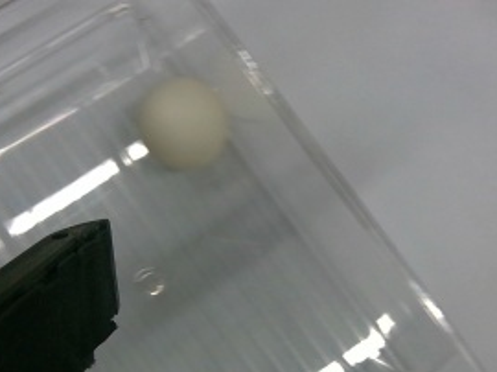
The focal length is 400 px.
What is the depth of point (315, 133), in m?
0.211
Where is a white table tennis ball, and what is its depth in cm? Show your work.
Position in the image: (183, 118)
Opposite edges: (163, 83), (203, 164)
Span in the image = sqrt((203 - 163)**2 + (164 - 83)**2) = 90 px
Physical span ~ 4.6 cm
Depth = focal length * physical span / span in the image = 400 * 4.6 / 90 = 20.4 cm
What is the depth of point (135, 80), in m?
0.204
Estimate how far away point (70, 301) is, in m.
0.073
